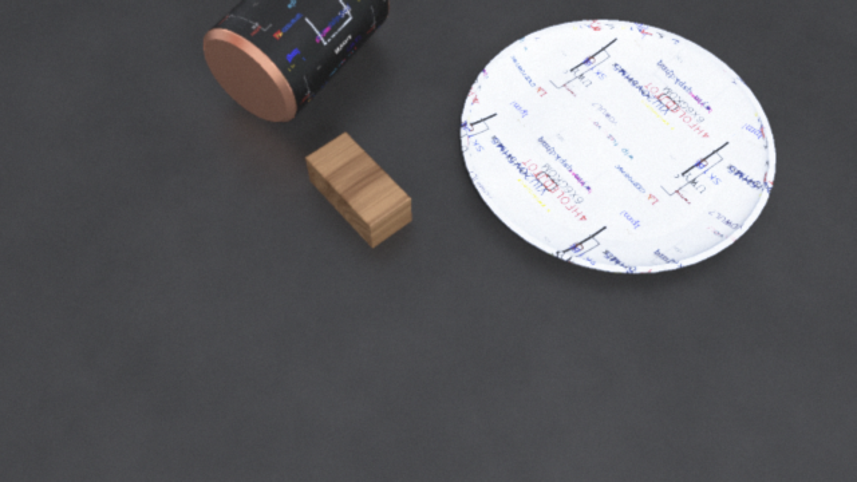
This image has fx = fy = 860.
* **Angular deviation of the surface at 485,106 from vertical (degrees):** 69 deg
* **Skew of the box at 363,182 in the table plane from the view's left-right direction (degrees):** 50 deg
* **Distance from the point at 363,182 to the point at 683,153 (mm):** 210 mm
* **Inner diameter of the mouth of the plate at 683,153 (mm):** 193 mm
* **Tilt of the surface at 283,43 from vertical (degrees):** 55 deg
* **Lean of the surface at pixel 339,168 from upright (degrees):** 90 deg
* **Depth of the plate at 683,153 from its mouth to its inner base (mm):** 12 mm
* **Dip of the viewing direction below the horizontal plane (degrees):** 60 deg
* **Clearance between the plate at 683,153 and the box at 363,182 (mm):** 43 mm
